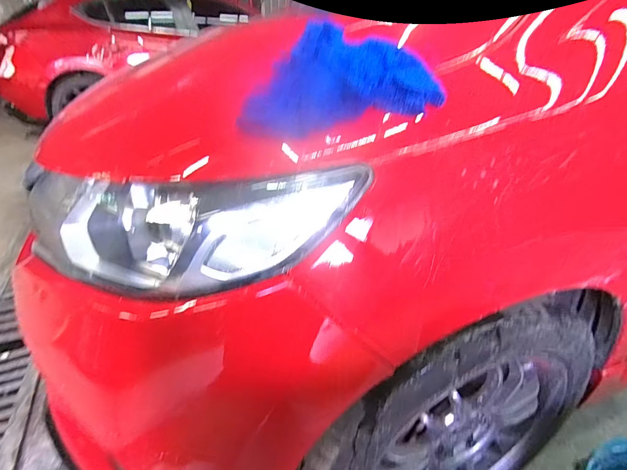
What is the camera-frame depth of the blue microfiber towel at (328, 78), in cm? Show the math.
Edges: (238, 123), (441, 86)
Real span across the line of sight: about 22.5 cm
Span in the image = sqrt((441 - 238)^2 + (123 - 86)^2) = 206 px
Focal length: about 350 px
Distance = focal length * real span / span in the image = 350 * 22.5 / 206 = 38.2 cm
